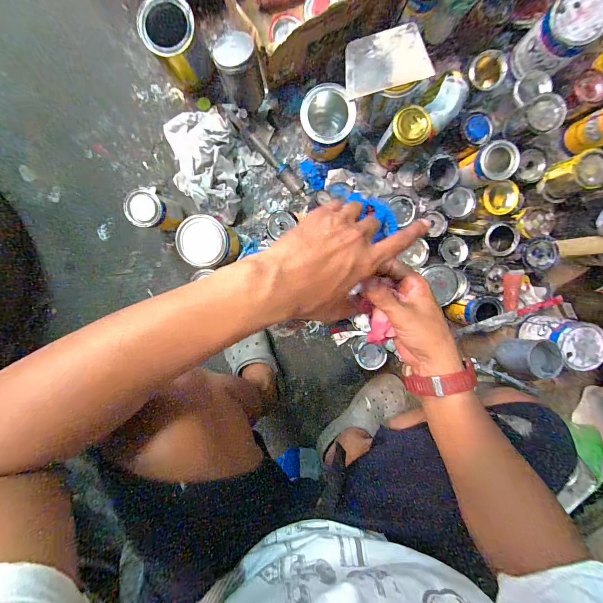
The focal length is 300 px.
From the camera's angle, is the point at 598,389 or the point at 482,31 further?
the point at 598,389

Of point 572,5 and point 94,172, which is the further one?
point 94,172

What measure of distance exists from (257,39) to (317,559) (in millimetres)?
788

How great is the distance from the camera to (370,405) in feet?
2.340

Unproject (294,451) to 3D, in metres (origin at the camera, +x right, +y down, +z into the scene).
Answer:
(-0.018, 0.371, 0.736)

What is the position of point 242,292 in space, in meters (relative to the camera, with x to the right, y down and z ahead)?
(-0.047, -0.007, 0.235)

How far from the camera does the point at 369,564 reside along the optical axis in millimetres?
334

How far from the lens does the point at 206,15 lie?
0.650m

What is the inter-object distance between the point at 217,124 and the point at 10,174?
50.6 centimetres

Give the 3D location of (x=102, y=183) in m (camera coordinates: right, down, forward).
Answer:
(-0.478, -0.284, 0.711)

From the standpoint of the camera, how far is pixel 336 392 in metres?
0.774

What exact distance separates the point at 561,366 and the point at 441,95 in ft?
2.020

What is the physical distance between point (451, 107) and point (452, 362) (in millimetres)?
569

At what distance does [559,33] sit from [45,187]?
112.3 cm

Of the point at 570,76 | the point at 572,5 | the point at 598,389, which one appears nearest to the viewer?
the point at 572,5

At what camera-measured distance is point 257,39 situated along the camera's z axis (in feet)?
1.748

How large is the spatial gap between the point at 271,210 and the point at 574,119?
2.267 feet

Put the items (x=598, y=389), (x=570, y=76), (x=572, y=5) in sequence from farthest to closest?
(x=598, y=389) > (x=570, y=76) > (x=572, y=5)

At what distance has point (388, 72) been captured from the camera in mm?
549

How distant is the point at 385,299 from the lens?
31.8 centimetres

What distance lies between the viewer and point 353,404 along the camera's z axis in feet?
2.488

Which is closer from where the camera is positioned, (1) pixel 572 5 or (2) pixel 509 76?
(1) pixel 572 5

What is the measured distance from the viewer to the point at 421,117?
22.11 inches
